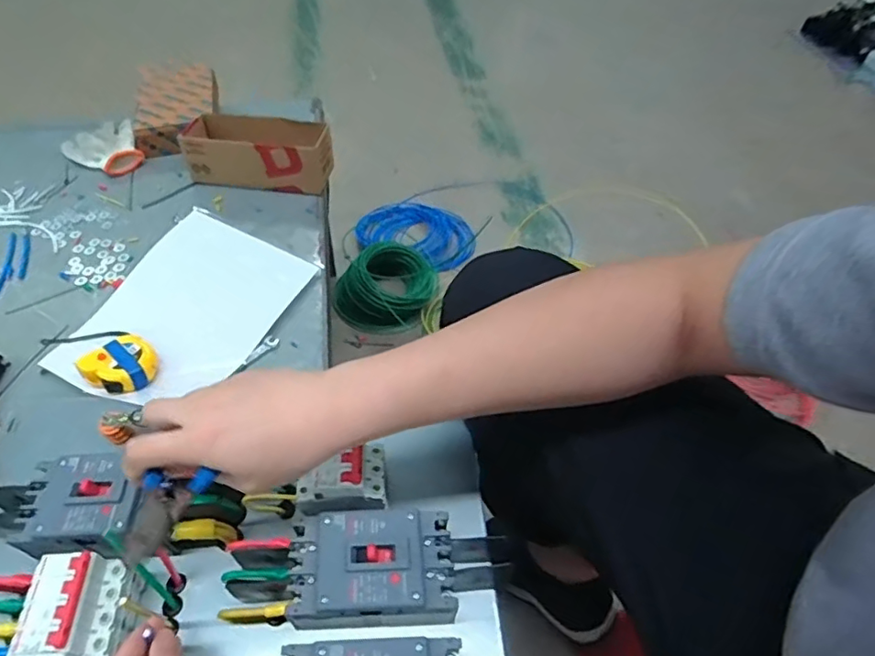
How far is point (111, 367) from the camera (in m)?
0.61
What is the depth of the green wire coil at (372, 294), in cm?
127.1
